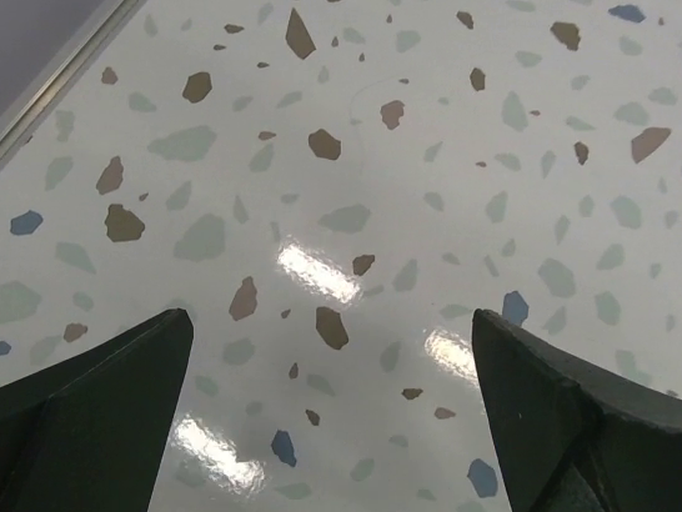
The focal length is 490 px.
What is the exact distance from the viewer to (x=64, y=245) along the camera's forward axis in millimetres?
238

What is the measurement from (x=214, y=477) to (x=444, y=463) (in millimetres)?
99

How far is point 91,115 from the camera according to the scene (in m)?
0.255

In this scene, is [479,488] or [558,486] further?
[479,488]

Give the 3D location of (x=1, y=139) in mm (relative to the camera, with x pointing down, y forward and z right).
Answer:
(-61, 256, -177)

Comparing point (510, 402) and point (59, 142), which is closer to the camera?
point (510, 402)

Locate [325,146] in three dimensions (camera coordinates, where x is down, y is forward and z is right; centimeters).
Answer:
(-5.5, 24.6, -0.8)

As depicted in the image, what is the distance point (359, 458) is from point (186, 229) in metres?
0.133

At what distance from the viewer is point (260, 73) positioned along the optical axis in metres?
0.258

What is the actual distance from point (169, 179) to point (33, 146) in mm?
75

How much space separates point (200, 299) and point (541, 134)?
18.8cm

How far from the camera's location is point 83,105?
0.256m

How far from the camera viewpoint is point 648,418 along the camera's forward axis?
7.1cm

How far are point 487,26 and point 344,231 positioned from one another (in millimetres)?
142

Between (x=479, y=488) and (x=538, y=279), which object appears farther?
(x=538, y=279)

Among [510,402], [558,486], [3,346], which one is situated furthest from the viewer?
[3,346]

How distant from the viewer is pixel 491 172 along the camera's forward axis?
0.789 feet

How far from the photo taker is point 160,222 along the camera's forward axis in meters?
0.239

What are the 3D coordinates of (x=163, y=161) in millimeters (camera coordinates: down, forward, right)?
(-48, 247, -90)

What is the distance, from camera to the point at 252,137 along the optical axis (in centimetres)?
24.9

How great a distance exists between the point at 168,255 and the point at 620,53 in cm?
26.0

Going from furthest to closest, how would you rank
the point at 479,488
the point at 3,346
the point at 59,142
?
the point at 59,142 → the point at 3,346 → the point at 479,488

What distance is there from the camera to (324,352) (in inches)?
8.73
